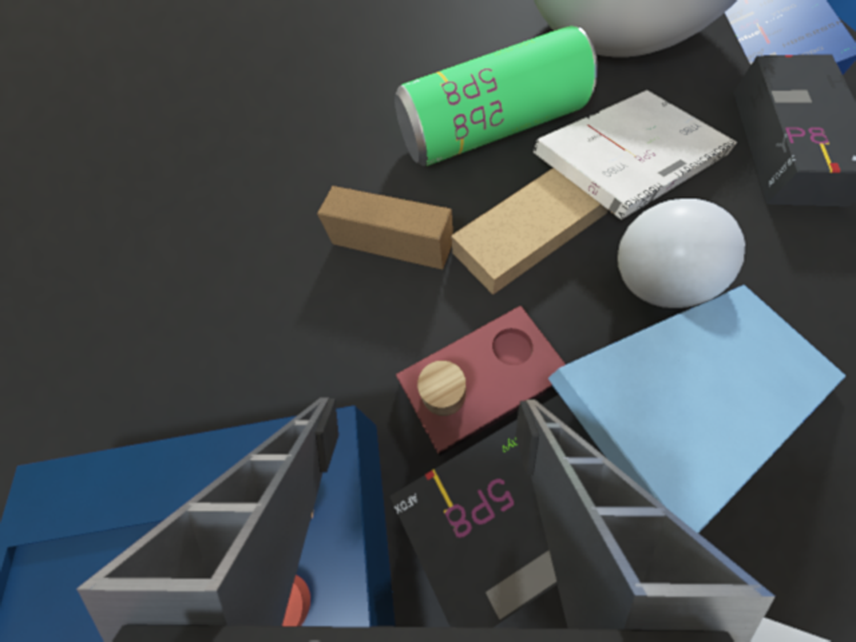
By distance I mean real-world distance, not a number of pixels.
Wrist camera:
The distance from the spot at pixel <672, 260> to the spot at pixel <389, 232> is 14.9 cm.
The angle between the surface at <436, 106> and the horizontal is 36 deg.
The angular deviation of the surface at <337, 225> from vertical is 0 deg.
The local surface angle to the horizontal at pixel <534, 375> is 0 deg.
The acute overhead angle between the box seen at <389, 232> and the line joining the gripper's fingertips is 18 deg.
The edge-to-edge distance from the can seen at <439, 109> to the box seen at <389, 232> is 4.7 cm.
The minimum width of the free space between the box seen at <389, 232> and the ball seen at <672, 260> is 9.7 cm.
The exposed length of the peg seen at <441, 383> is 1.9 cm.
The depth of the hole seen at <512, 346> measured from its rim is 0.7 cm.
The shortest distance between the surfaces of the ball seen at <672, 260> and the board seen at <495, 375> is 5.4 cm.
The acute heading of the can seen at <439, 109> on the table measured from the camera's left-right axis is 22 deg.
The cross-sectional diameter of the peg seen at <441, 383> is 2.3 cm.
